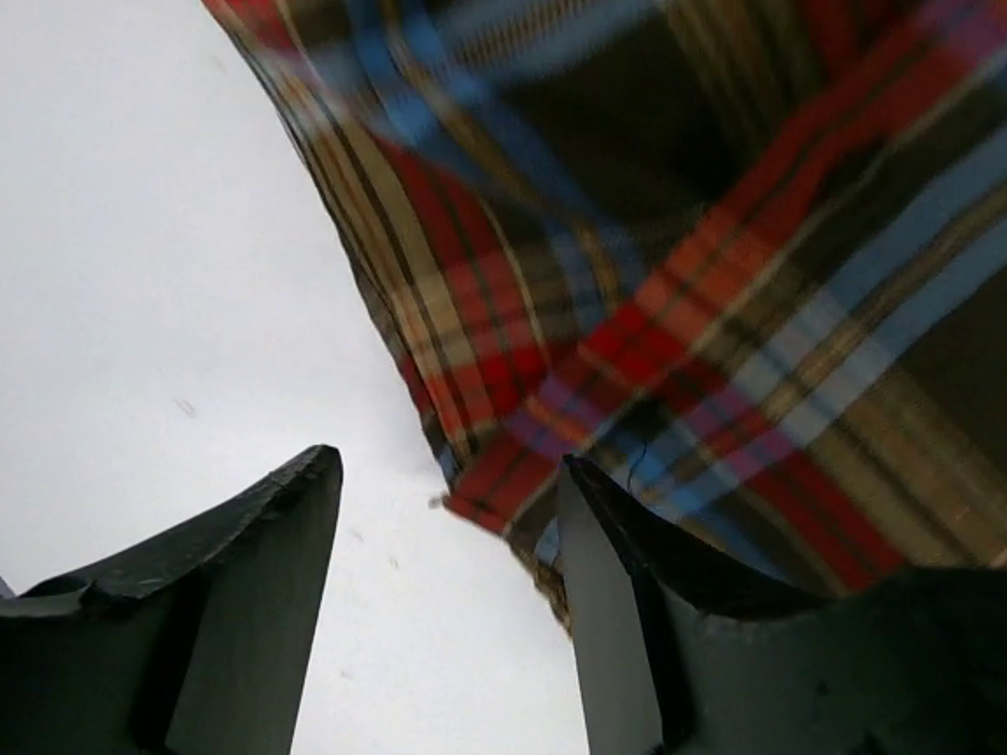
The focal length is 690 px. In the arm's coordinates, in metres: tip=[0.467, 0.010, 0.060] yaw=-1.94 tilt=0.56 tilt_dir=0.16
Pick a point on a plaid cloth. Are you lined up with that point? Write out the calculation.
Plaid cloth: at (685, 225)
Where the gripper would land: (490, 405)
Error right in the picture ≈ 0.044 m
Error up in the picture ≈ 0.050 m
Picture right, in the arm's axes = (cos(yaw), sin(yaw)) = (cos(-1.94), sin(-1.94)) = (-0.361, -0.933)
Picture up, in the arm's axes = (-sin(yaw), cos(yaw)) = (0.933, -0.361)
Move = error right · picture right + error up · picture up = 0.044 · (-0.361, -0.933) + 0.050 · (0.933, -0.361) = (0.031, -0.059) m
Target = tip + move = (0.467, 0.010) + (0.031, -0.059) = (0.498, -0.049) m
Length of the move = √(0.031² + (-0.059)²) = 0.067 m
Lined up (within 0.02 m)? 0.067 ≥ 0.02, so no
